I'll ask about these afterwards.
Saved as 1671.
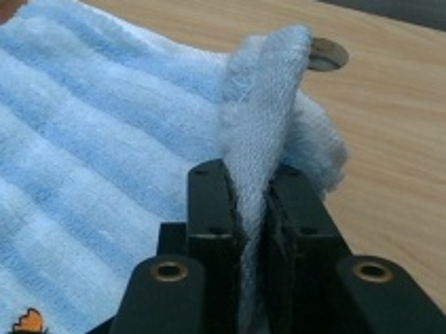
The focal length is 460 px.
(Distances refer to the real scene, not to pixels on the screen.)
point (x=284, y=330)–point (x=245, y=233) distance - 21 mm
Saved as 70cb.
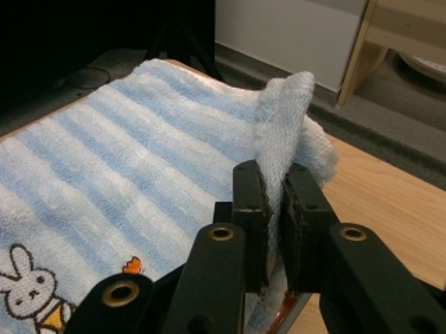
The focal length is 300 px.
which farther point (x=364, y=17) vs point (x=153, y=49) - point (x=153, y=49)
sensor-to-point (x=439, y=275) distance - 253 mm
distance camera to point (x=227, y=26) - 1489 mm
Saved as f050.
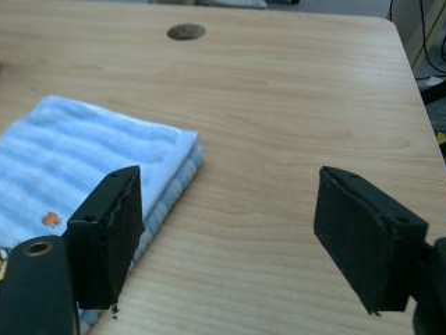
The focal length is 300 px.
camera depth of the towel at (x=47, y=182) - 190 mm
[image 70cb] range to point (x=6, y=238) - 111 mm
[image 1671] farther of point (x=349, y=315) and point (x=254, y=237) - point (x=254, y=237)
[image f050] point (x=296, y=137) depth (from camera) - 242 mm
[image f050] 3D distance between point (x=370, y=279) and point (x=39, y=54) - 403 mm
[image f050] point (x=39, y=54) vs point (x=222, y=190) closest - point (x=222, y=190)
